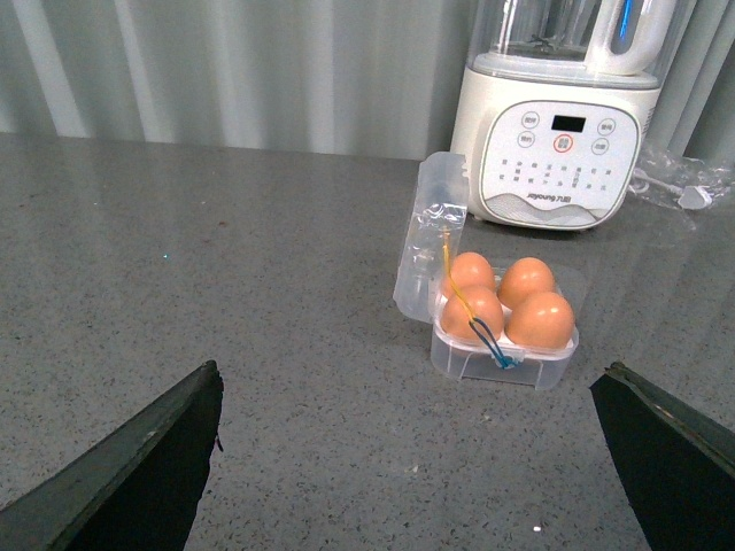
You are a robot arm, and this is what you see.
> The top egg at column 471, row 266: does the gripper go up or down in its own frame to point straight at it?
down
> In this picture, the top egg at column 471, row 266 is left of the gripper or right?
right
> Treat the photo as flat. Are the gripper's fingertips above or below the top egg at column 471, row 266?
below
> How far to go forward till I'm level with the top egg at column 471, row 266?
22.4 centimeters
